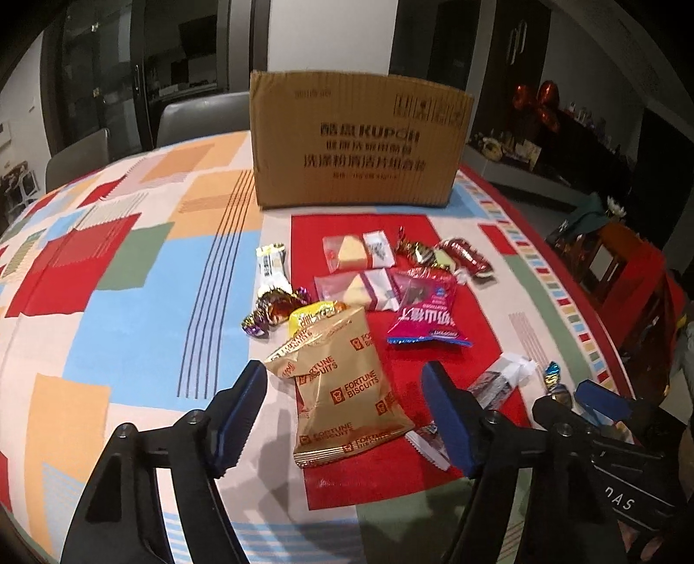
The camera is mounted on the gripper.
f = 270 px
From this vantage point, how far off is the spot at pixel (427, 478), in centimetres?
12.2 cm

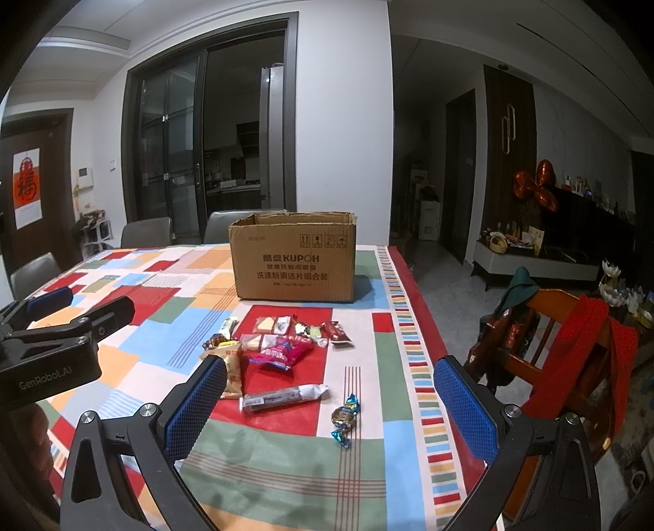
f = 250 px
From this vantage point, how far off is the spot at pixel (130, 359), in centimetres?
30.6 cm

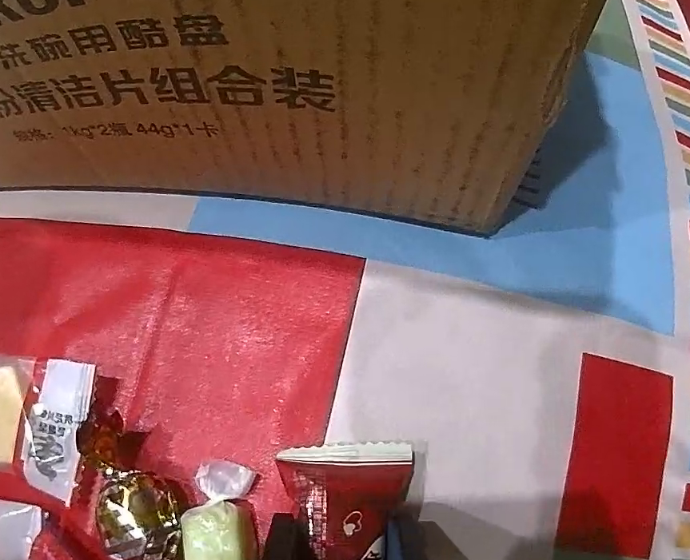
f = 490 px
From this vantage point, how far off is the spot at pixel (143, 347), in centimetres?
14.3 cm

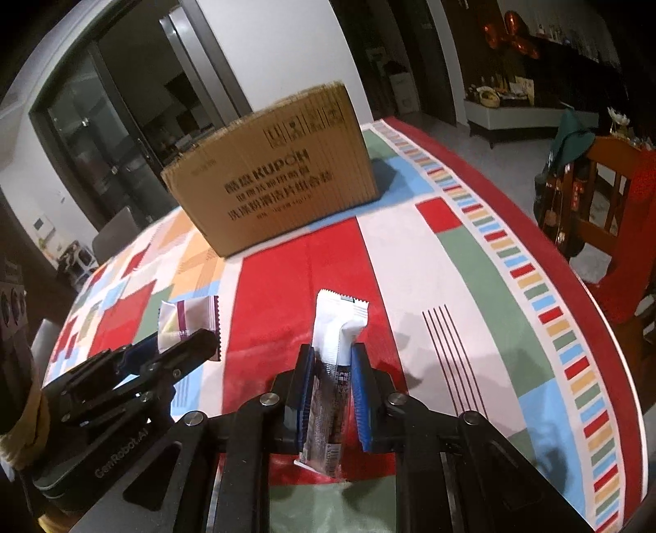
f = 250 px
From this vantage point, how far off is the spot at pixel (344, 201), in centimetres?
30.0 cm

